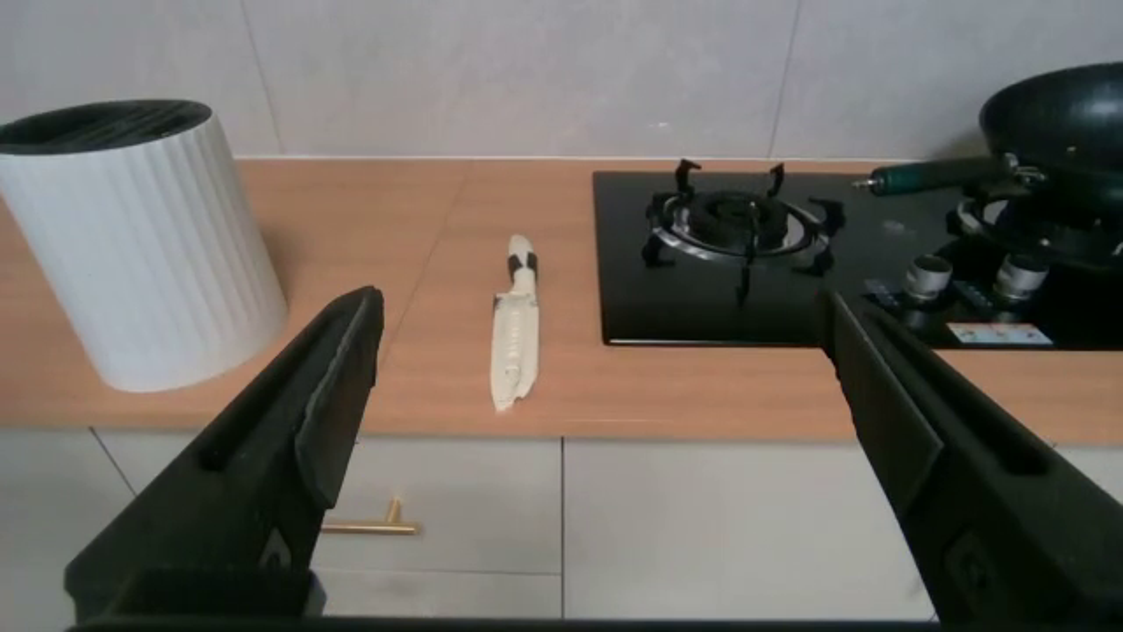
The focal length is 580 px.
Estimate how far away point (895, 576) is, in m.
0.63
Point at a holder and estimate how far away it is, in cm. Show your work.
Position in the image: (135, 241)
Edge pixels: (90, 105), (194, 383)
Size in the image = sqrt((194 - 90)^2 + (383 - 105)^2) = 297 px
Physical size ≈ 23.1 cm
Distance from the camera = focal length * physical size / size in the image = 580 * 23.1 / 297 = 45.1 cm
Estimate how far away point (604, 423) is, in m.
0.46
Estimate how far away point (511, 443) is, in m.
0.51
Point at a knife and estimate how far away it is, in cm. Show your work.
Position in the image: (511, 323)
Edge pixels: (494, 322), (539, 325)
Size in the image = sqrt((539 - 494)^2 + (325 - 322)^2) = 45 px
Physical size ≈ 4.1 cm
Distance from the camera = focal length * physical size / size in the image = 580 * 4.1 / 45 = 52.8 cm
